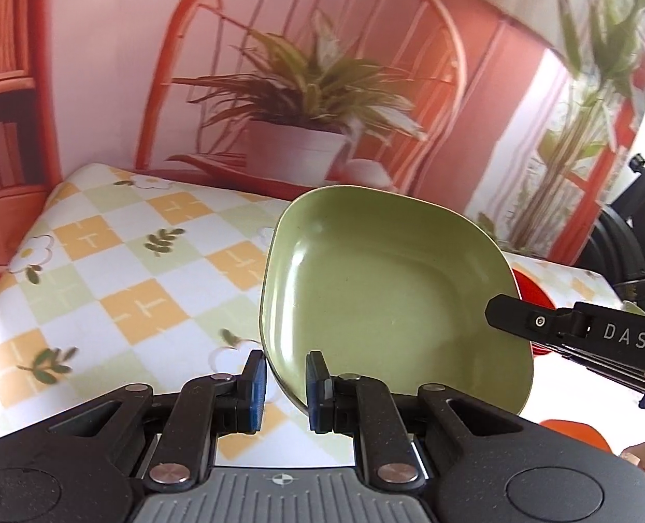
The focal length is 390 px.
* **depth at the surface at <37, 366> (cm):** 22
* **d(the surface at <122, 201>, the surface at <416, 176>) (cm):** 44
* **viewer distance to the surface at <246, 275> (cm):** 36
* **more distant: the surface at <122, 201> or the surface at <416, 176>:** surface at <416, 176>
